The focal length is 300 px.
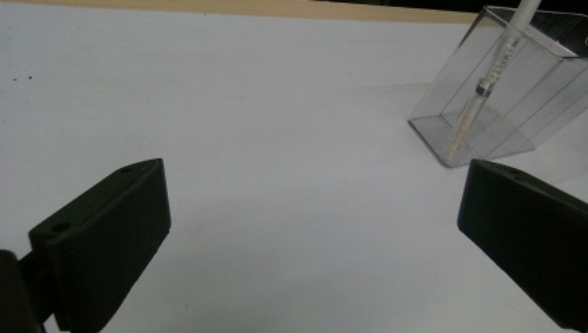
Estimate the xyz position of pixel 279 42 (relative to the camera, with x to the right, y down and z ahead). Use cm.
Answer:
(-1.5, -12.6, 30.4)

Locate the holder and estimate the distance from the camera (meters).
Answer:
[498,89], 0.195 meters

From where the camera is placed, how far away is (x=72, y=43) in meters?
0.23

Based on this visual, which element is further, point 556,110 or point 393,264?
point 556,110

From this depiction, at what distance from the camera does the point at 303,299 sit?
151 millimetres

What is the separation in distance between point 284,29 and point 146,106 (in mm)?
182

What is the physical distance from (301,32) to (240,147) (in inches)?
7.36

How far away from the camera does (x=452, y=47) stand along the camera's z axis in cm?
39.7

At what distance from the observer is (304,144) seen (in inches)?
8.64

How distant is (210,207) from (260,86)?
12.1 cm

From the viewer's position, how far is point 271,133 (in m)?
0.22

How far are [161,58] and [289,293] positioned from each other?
8.13 inches

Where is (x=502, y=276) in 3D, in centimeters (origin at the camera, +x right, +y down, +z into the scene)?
(13.1, 6.9, 18.8)

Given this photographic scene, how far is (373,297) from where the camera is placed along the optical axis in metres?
0.16

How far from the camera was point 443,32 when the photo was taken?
0.42 meters

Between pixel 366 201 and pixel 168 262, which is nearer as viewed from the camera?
pixel 168 262

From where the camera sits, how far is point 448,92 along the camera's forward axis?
227mm

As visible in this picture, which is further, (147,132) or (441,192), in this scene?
(441,192)
